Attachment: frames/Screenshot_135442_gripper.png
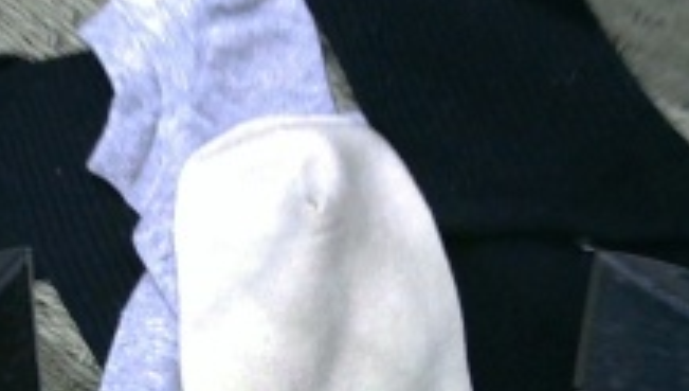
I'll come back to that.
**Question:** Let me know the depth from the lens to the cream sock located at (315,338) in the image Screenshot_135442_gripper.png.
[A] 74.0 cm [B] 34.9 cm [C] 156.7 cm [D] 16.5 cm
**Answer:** [D]

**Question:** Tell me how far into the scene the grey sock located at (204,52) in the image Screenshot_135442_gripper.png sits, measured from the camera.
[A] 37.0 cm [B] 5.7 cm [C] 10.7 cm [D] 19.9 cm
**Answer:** [D]

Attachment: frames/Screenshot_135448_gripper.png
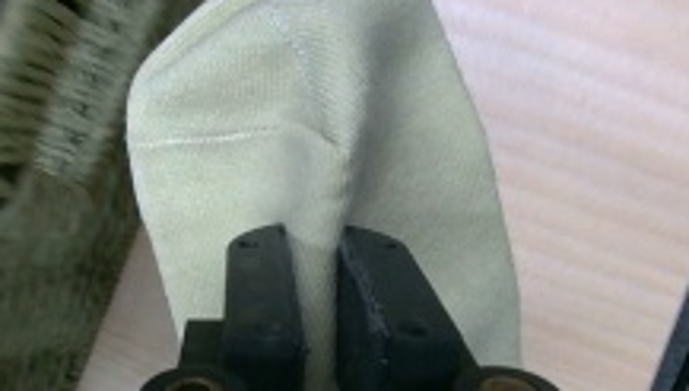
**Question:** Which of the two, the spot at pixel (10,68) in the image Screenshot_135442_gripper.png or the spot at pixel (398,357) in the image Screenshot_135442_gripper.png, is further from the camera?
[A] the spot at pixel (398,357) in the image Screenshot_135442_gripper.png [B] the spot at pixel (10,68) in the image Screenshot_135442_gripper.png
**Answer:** [B]

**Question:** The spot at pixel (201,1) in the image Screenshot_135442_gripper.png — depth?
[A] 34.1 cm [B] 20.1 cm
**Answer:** [B]

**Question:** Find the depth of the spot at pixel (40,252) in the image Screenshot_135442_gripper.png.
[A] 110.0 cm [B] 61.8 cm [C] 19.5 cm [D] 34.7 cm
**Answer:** [C]

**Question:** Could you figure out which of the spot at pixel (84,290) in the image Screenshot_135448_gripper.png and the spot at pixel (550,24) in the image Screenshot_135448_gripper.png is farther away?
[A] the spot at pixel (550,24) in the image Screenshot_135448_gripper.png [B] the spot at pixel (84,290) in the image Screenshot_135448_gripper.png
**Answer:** [A]

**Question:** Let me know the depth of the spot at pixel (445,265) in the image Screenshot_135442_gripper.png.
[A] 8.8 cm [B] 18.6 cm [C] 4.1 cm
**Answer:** [B]

